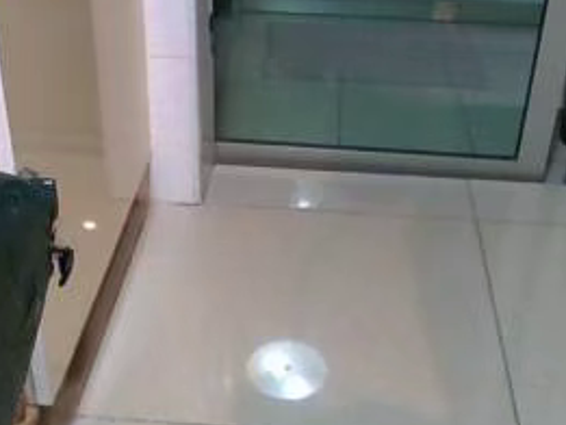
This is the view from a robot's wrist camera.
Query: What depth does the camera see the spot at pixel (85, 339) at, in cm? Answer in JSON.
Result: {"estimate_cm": 118.2}
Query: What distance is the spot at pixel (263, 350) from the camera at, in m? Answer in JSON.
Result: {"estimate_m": 1.178}
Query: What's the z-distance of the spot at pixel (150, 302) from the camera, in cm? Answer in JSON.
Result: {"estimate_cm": 124.7}
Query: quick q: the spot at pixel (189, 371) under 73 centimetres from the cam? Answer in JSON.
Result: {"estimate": false}
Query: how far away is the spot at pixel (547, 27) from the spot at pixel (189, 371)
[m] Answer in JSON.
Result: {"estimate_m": 0.776}
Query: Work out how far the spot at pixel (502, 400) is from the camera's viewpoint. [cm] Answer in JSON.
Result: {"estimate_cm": 111.1}
